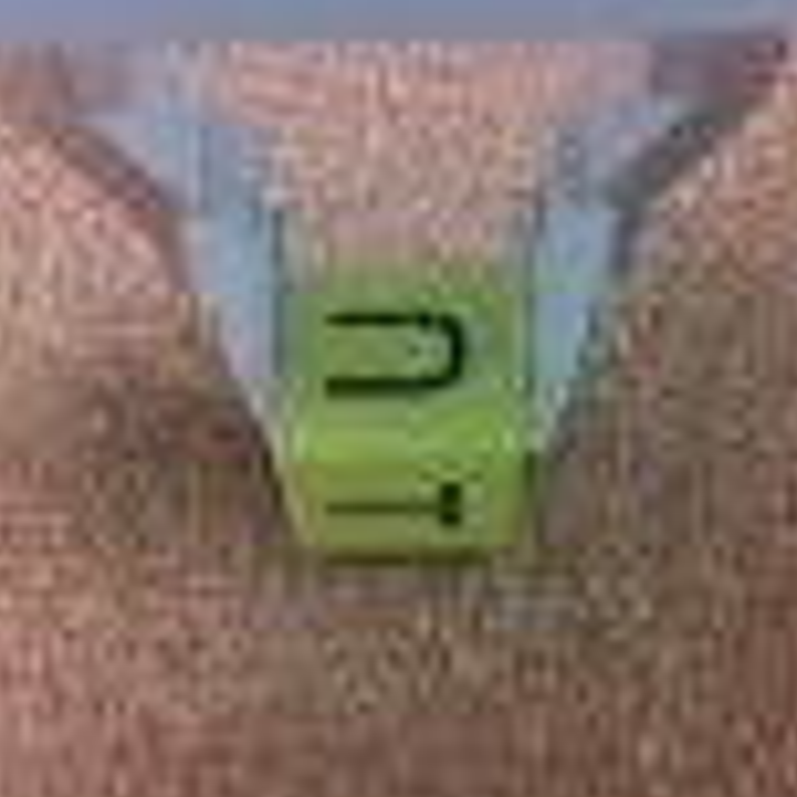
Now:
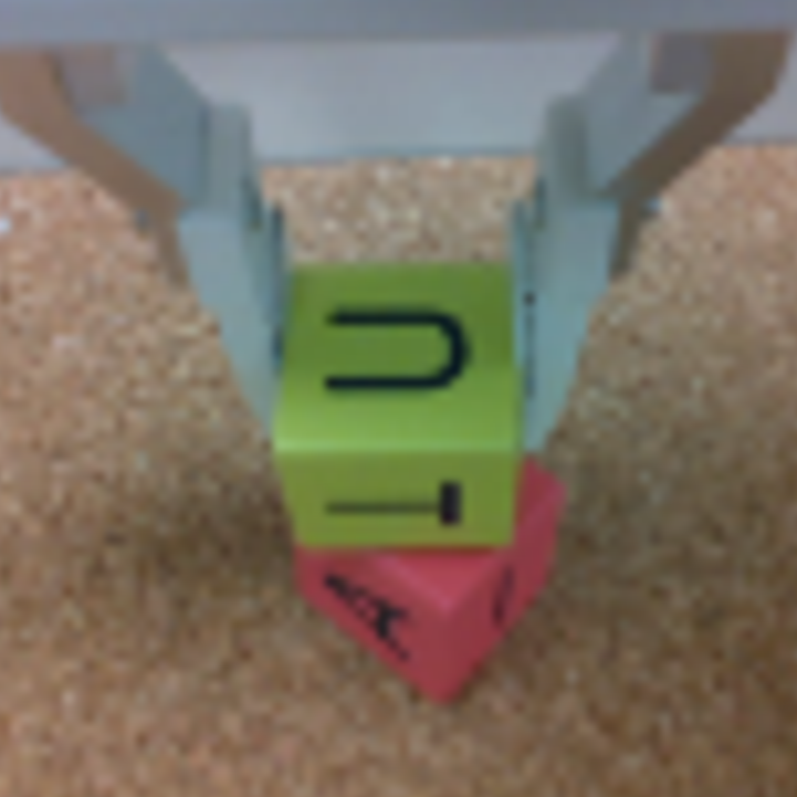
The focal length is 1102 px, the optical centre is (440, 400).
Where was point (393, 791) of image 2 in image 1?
out of view
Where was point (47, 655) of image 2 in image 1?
out of view
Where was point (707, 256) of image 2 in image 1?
out of view
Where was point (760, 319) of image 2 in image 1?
out of view
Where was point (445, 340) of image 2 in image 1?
moved
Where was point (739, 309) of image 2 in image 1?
out of view
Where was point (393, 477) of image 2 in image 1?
moved
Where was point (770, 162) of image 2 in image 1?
out of view
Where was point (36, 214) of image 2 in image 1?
out of view
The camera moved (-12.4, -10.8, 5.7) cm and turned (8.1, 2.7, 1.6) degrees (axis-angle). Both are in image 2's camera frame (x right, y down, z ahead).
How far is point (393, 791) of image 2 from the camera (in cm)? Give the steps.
Same point in image 1: out of view, so can't triangulate
Estimated depth ~ 19.1 cm
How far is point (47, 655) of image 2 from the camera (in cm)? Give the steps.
Same point in image 1: out of view, so can't triangulate
Estimated depth ~ 20.6 cm
